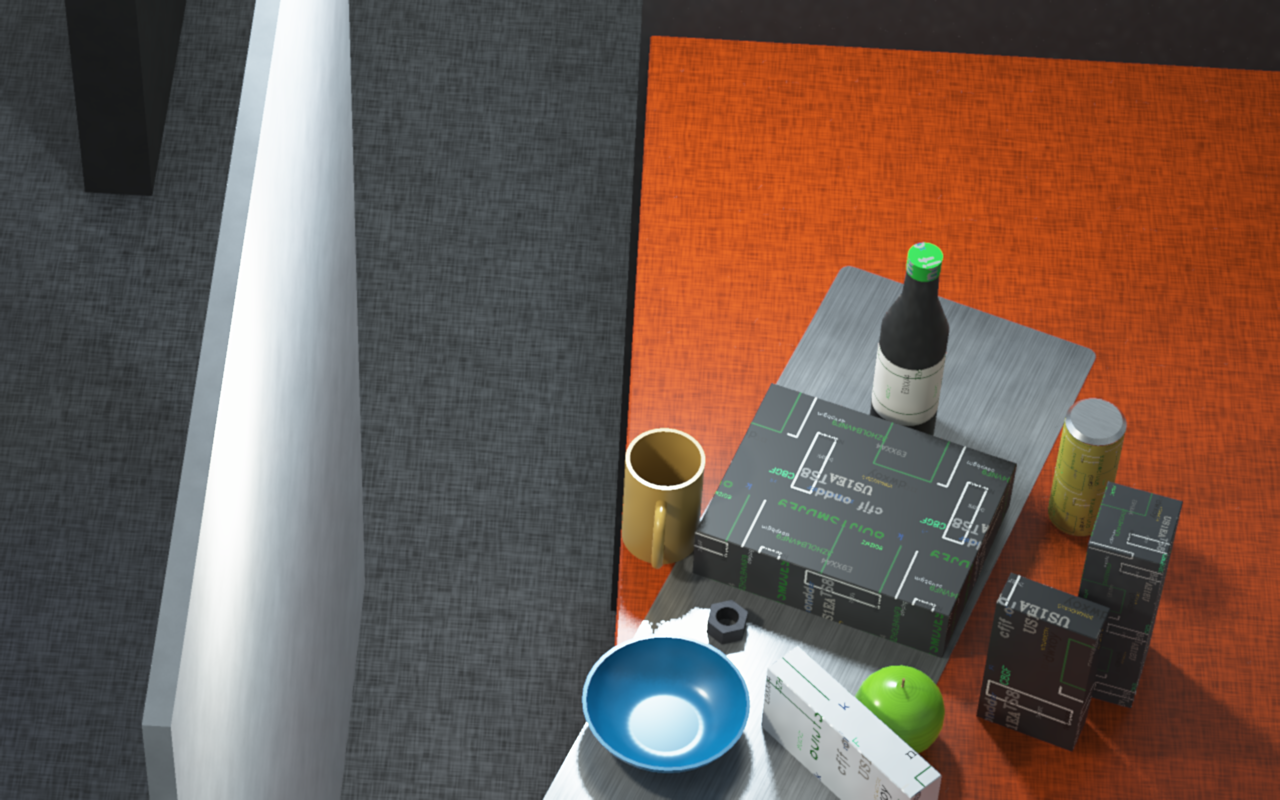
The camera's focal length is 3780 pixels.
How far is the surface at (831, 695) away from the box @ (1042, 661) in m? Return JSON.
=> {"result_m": 0.18}
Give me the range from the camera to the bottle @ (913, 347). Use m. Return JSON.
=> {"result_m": 3.30}
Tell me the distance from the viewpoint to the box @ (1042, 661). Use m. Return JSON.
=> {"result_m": 3.13}
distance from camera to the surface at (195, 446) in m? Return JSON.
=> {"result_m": 2.77}
